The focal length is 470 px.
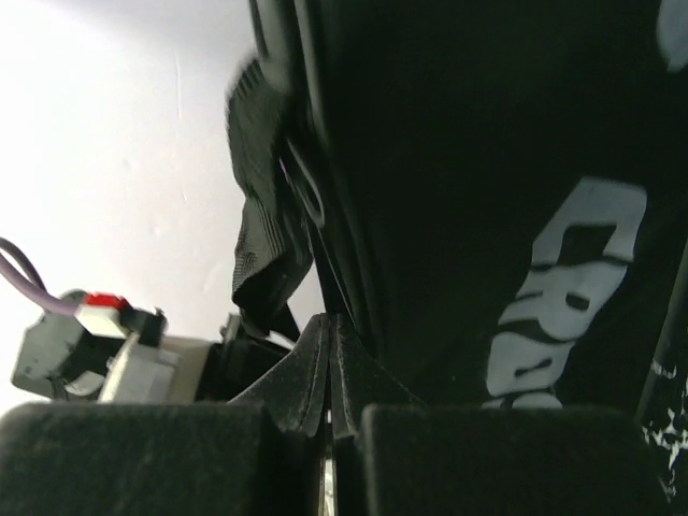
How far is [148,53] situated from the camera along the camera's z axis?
27.24 inches

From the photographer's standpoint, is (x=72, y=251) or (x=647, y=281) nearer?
(x=647, y=281)

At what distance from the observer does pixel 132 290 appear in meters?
0.77

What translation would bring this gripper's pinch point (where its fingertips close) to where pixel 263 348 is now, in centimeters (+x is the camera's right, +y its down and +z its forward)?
(-4.0, 2.9, 10.9)

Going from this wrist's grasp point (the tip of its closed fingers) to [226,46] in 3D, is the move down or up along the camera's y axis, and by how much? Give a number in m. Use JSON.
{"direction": "up", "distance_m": 0.345}

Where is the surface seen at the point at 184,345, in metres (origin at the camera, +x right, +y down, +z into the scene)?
(-0.080, 0.044, 0.231)

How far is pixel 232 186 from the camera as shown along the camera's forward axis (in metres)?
0.76

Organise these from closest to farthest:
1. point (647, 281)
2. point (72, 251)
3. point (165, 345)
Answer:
point (165, 345) → point (647, 281) → point (72, 251)

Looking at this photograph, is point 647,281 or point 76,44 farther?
point 76,44

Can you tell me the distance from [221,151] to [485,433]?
2.502 feet

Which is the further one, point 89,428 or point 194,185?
point 194,185

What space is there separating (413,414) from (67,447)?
24mm

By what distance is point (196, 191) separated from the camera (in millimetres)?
752

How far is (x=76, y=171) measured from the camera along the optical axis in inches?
28.12

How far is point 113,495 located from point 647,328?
29.8 centimetres

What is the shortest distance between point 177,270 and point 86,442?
2.595ft

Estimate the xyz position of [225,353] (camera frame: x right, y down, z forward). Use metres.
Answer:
(-0.065, 0.052, 0.250)

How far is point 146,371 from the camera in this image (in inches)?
7.84

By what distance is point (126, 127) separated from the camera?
28.00 inches

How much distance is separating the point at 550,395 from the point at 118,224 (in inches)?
27.23

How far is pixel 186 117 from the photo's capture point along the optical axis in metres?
0.72

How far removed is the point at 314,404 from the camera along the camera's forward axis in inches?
3.04

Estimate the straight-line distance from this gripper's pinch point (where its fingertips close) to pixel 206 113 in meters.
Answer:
0.66

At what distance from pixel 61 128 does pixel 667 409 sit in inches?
31.58

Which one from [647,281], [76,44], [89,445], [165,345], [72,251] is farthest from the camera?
[72,251]

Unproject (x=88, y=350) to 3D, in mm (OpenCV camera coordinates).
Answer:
(-145, 53, 259)

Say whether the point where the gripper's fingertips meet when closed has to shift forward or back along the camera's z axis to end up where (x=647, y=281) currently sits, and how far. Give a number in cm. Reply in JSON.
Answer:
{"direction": "forward", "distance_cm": 9.3}
